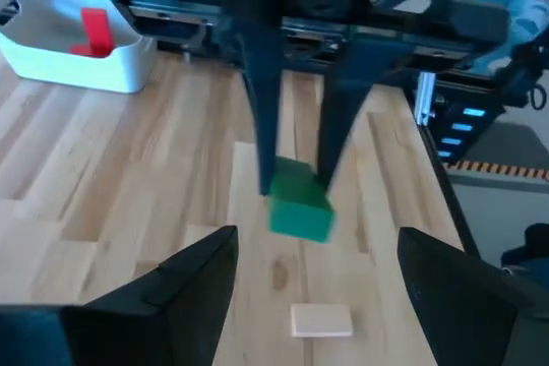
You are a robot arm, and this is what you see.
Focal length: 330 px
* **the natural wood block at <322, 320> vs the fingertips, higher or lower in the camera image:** lower
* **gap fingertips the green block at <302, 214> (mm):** 20
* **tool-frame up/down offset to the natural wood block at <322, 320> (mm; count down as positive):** 187
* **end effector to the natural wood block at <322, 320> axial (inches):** 7
